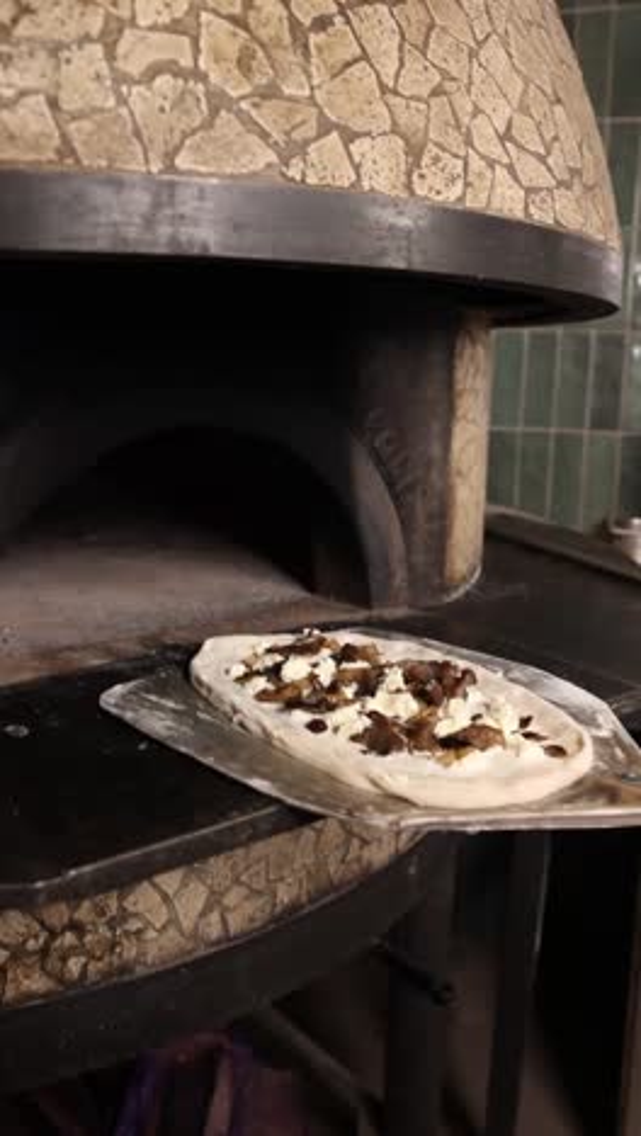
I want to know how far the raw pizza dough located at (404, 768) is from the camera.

1123 millimeters

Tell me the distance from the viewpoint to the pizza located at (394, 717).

1226 millimeters

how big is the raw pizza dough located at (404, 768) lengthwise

283 millimeters

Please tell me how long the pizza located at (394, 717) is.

312 millimeters

